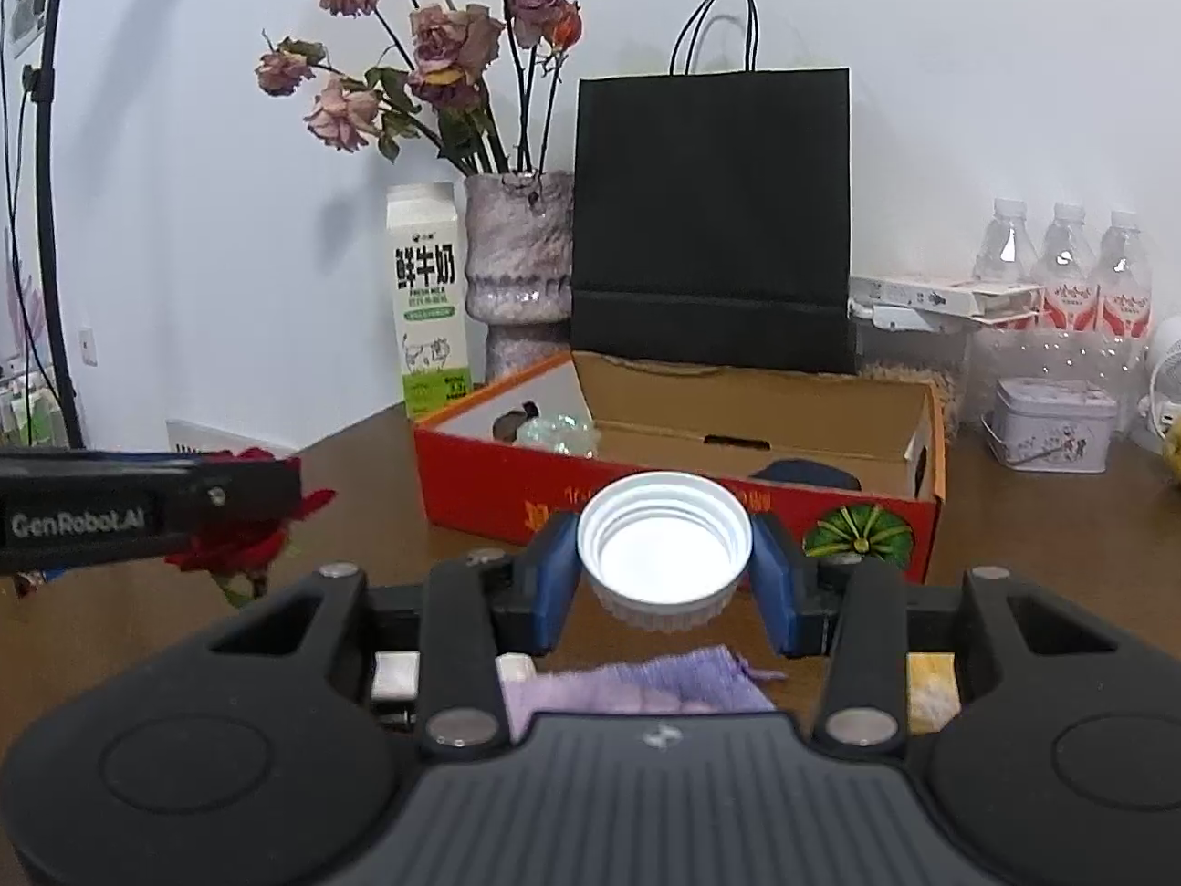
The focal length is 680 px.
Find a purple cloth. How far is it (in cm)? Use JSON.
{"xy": [634, 685], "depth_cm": 28.1}
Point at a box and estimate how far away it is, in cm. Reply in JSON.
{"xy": [517, 484], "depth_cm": 40.8}
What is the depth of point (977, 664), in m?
0.072
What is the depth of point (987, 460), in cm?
54.7
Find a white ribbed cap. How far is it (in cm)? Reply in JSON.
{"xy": [663, 545], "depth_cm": 12.9}
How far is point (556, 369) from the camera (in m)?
0.606
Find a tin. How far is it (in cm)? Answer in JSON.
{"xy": [1050, 425], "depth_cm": 50.9}
